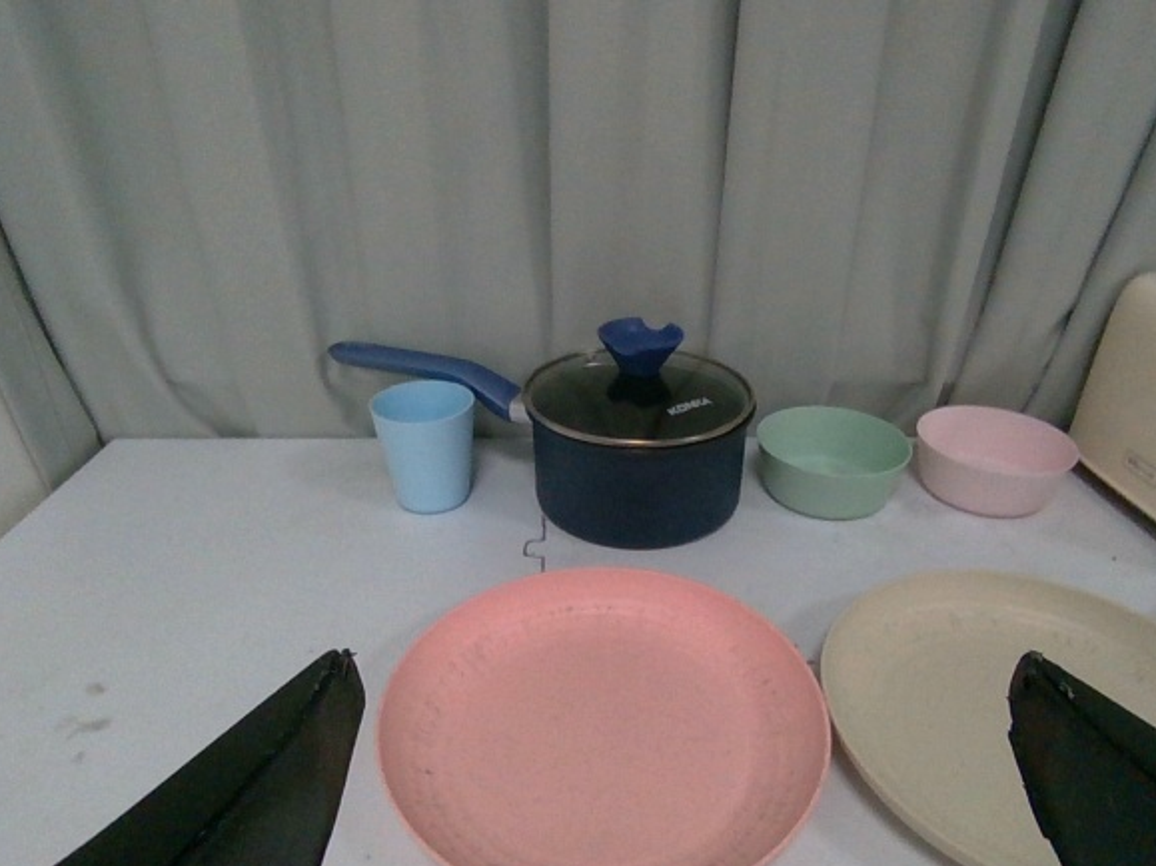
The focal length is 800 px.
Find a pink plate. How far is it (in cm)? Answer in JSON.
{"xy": [601, 737], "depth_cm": 42.1}
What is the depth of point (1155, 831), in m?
0.08
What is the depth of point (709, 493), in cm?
56.3
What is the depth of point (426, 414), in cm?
61.6
